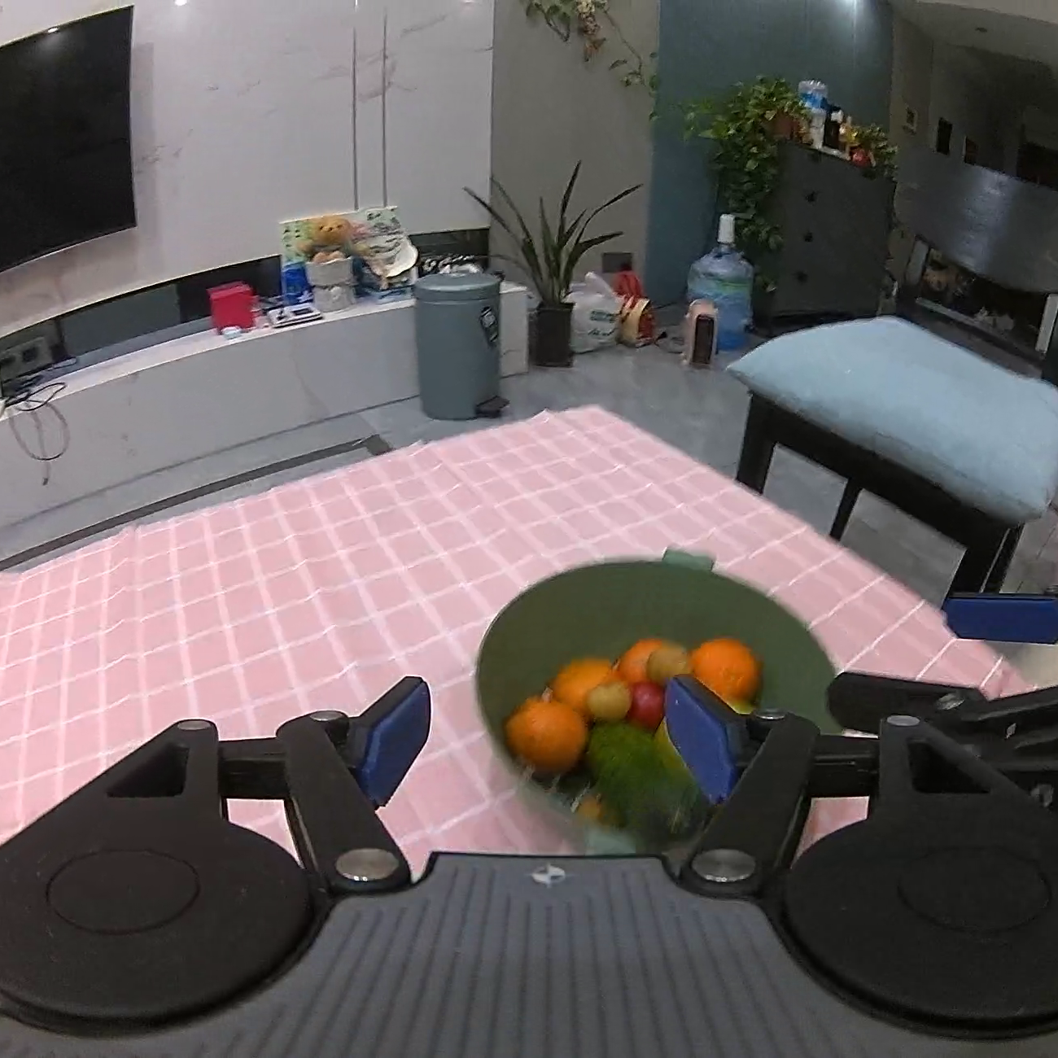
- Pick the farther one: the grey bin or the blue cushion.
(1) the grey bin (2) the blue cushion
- (1)
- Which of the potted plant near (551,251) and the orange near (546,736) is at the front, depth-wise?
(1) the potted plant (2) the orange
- (2)
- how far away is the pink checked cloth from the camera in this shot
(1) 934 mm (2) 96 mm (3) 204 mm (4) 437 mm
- (4)
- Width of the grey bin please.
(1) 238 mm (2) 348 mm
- (1)
